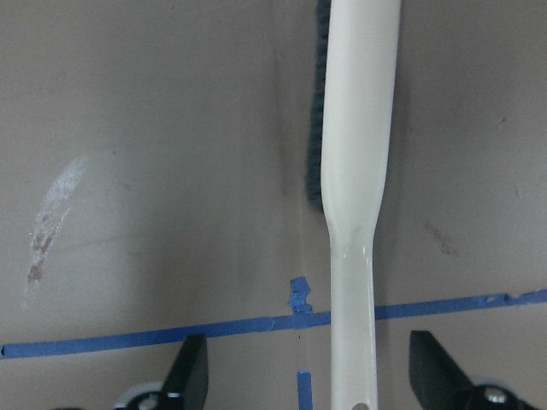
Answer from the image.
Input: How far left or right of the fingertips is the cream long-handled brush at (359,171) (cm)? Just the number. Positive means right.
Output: 3.2
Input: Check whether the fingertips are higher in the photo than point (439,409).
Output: Yes
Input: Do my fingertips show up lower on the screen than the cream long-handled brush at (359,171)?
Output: Yes
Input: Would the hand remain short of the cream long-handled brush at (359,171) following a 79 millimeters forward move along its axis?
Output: No
